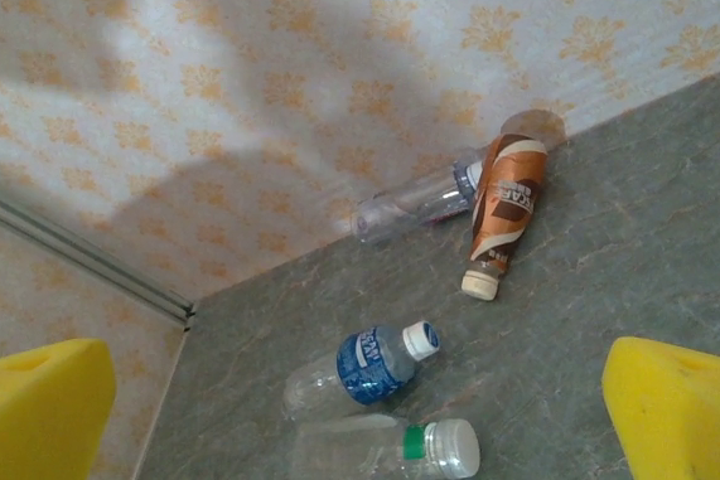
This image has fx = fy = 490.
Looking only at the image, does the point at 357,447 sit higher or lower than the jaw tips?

lower

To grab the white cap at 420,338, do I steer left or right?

right

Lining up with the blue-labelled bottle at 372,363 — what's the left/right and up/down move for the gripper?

1.4 cm to the right and 27.7 cm down

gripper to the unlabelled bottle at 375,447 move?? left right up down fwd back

1.4 cm to the right, 30.4 cm down and 19.5 cm forward

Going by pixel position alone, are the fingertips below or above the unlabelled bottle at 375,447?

above

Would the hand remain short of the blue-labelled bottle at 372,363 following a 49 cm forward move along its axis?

nope

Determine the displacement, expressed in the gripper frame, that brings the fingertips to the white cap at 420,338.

5.7 cm to the right, 25.3 cm down and 26.7 cm forward

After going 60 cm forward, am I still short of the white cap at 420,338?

nope

